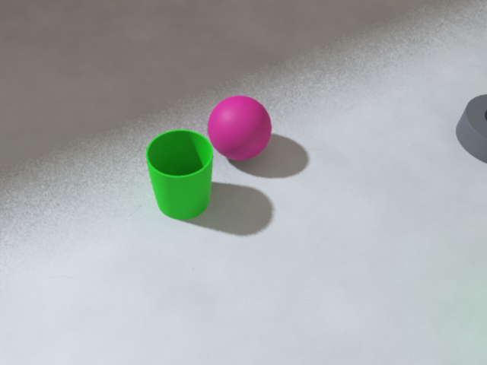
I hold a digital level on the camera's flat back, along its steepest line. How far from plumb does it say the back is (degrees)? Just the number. 49
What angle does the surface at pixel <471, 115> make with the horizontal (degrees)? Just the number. 0
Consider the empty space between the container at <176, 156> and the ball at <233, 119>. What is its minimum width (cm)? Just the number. 1.6
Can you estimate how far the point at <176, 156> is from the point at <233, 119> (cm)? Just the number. 4.2
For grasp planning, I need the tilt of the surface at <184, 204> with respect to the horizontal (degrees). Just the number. 86
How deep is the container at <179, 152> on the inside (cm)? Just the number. 3.8
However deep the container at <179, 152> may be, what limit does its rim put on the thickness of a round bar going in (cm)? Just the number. 3.6
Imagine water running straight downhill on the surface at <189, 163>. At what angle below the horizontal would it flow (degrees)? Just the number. 86
